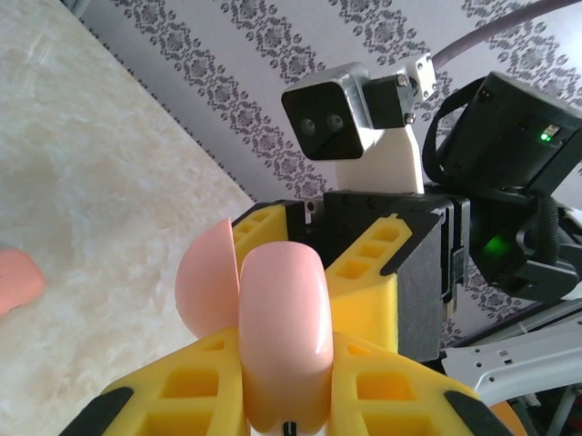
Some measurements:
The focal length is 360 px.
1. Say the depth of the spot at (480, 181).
About 8.2 in
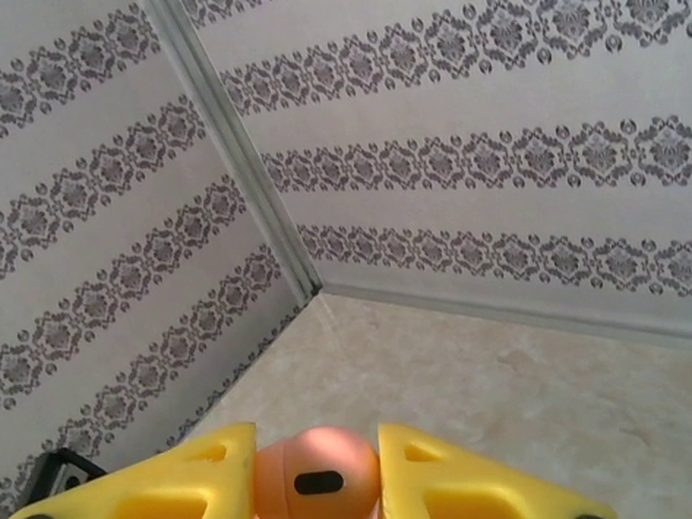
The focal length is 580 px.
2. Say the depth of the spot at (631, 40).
About 18.9 in
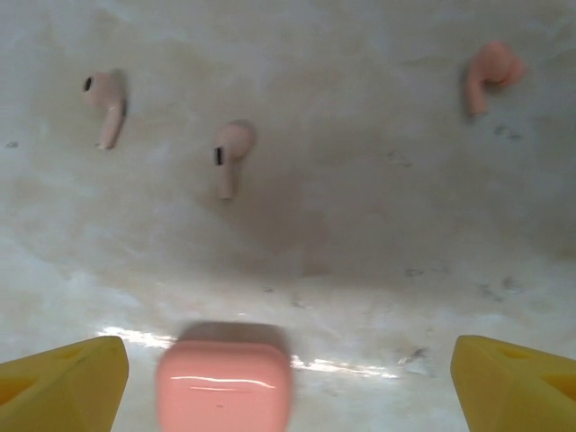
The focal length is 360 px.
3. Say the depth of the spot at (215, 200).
About 6.5 in
